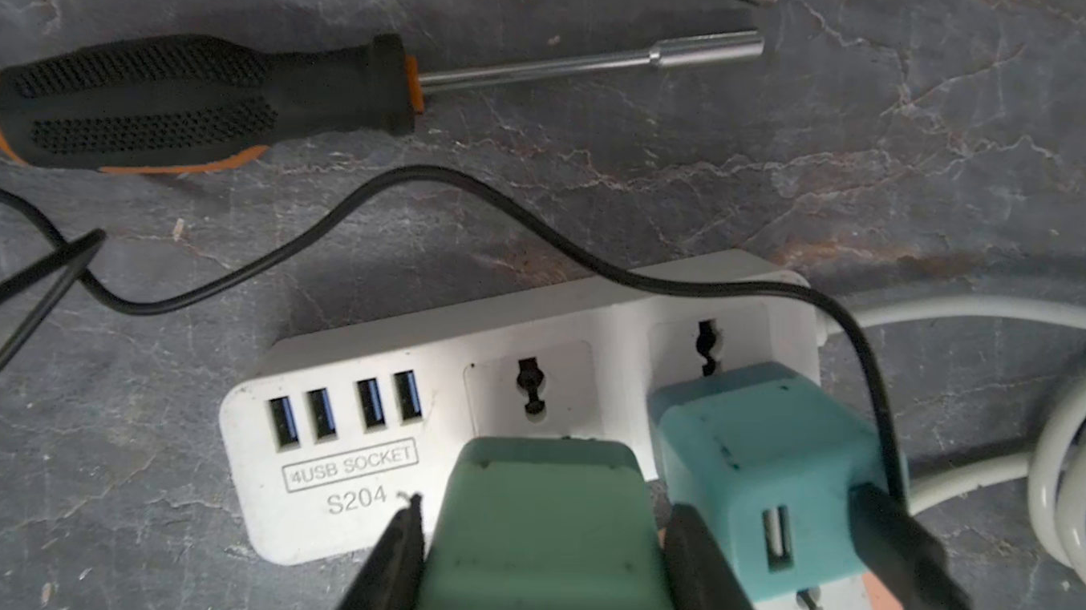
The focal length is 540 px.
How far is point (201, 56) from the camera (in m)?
0.12
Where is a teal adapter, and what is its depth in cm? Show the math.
Location: (762, 451)
Edge pixels: (746, 367), (802, 589)
Size in pixels = √((802 - 746)² + (589 - 367)²) = 229 px
True size ≈ 5.0 cm
Distance = focal length · true size / size in pixels = 540 · 5.0 / 229 = 11.8 cm
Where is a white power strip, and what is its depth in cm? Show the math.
Location: (361, 408)
Edge pixels: (230, 464), (817, 333)
Size in pixels = √((817 - 230)² + (464 - 333)²) = 601 px
True size ≈ 15.7 cm
Distance = focal length · true size / size in pixels = 540 · 15.7 / 601 = 14.1 cm
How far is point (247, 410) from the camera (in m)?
0.13
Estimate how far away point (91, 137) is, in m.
0.12
